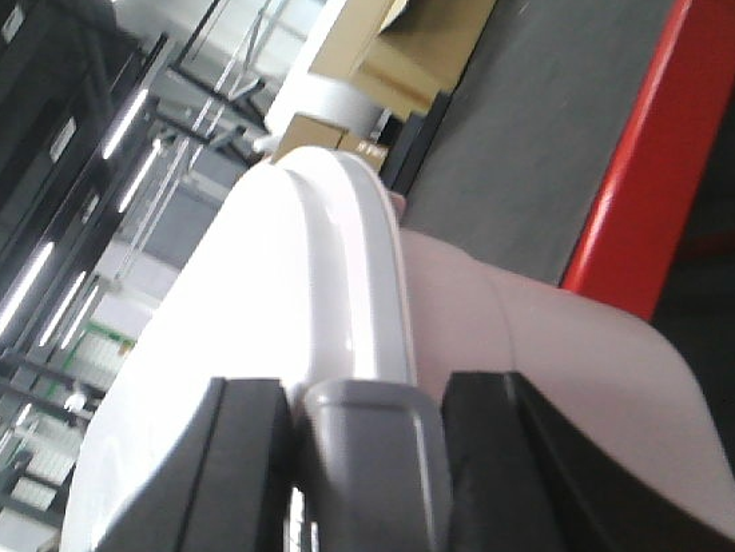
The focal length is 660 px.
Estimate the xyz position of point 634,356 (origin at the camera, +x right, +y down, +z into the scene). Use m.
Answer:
(0.072, 0.022, 0.182)

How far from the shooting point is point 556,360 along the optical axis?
0.530 ft

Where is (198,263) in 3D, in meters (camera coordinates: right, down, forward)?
(-0.063, -0.005, 0.246)

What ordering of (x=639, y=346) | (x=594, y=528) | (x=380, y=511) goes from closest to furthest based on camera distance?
1. (x=594, y=528)
2. (x=380, y=511)
3. (x=639, y=346)

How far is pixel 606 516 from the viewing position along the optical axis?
0.074m

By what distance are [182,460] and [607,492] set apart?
5.3 centimetres

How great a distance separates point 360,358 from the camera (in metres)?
0.122

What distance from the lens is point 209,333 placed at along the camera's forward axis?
7.79 inches

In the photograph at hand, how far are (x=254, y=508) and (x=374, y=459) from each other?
0.95 inches

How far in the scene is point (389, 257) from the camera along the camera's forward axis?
0.141 m

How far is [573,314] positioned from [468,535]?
0.381ft

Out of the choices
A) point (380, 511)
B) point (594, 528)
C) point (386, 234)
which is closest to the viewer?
point (594, 528)

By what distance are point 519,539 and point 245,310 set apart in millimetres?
111

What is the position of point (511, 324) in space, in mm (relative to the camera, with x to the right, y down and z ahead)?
(36, 12, 165)

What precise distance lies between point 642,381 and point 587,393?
0.025m

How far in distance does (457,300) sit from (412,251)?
1.7 centimetres

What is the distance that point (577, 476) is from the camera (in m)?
0.082

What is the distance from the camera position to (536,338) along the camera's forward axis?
0.165 metres

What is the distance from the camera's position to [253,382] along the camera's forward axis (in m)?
0.103

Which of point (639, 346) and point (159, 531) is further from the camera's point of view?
point (639, 346)

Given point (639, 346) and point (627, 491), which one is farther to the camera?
point (639, 346)

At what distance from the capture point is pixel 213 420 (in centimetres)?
9.5

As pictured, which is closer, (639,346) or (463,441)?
(463,441)
